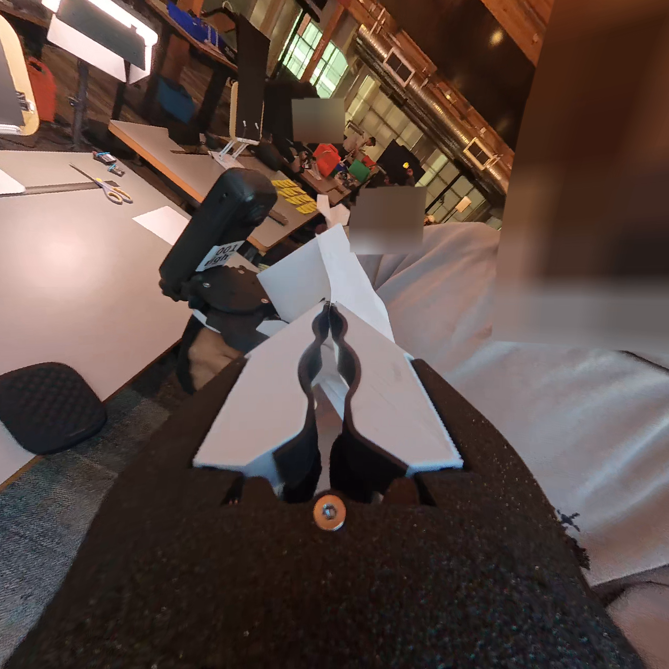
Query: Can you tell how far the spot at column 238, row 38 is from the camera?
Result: 123.1 cm
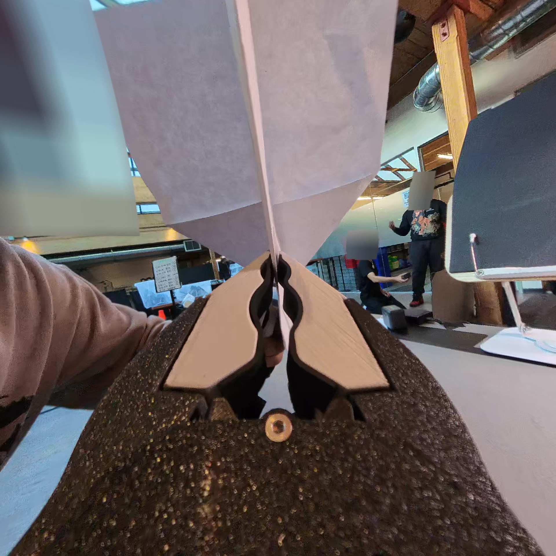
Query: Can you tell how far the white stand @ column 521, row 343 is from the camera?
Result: 47.7 cm
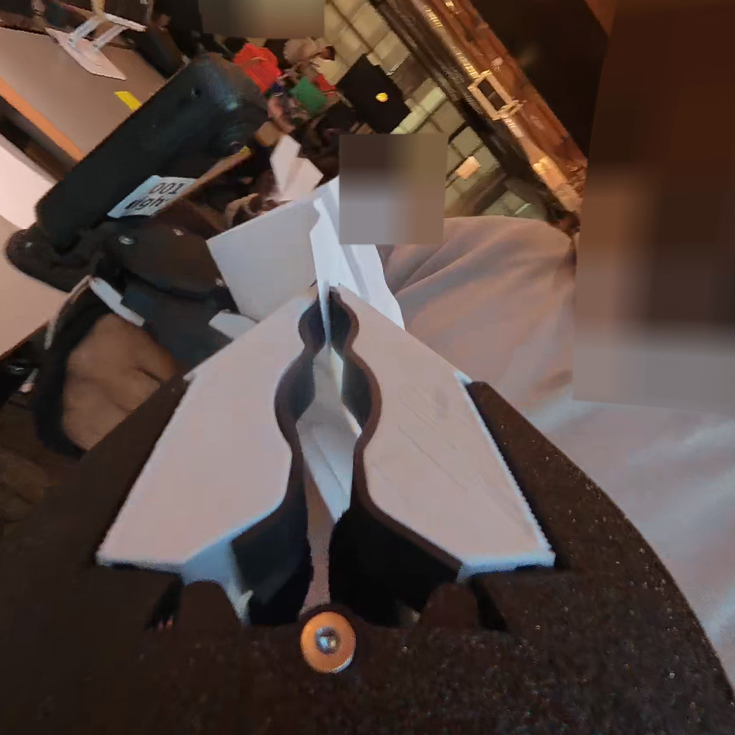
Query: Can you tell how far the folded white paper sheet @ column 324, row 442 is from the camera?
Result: 22.4 cm
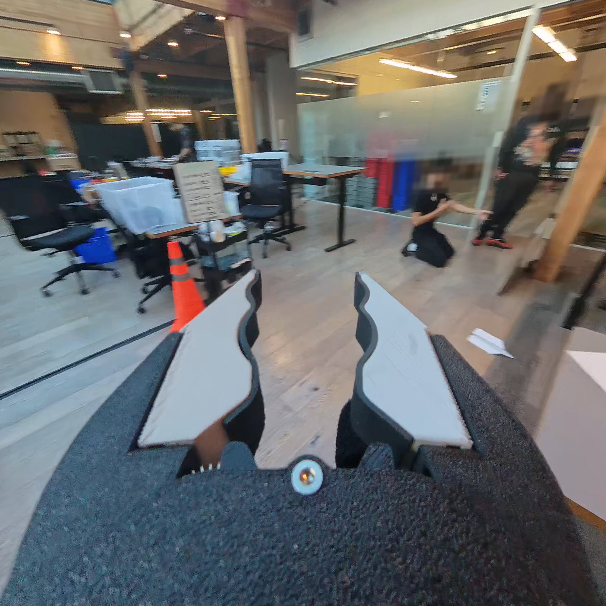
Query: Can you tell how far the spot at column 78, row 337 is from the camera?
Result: 229.7 cm
